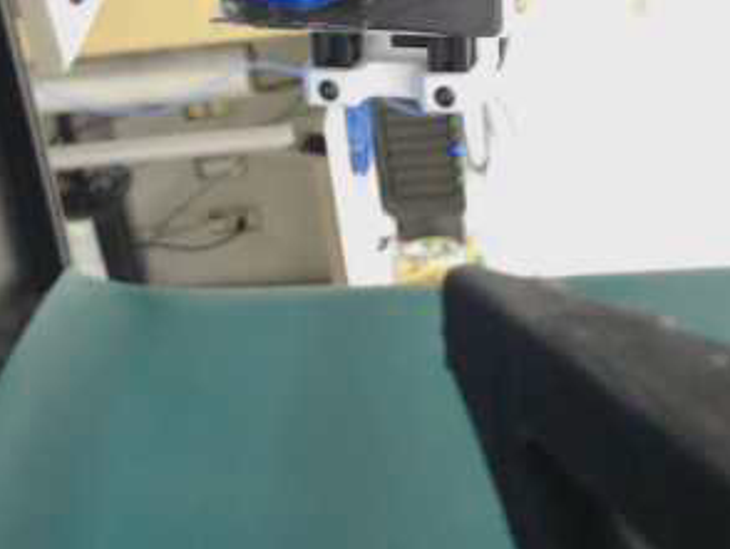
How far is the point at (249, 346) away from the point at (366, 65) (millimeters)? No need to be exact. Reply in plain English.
The 3D distance between the point at (249, 346) and the point at (366, 65) comes to 576mm.

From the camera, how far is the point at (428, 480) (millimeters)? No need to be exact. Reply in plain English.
Looking through the camera, the point at (428, 480) is about 830mm away.

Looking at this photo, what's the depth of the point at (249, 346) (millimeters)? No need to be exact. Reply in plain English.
The point at (249, 346) sits 958mm from the camera.

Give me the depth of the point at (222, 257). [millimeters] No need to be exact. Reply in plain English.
The distance from the camera to the point at (222, 257) comes out to 3372mm.

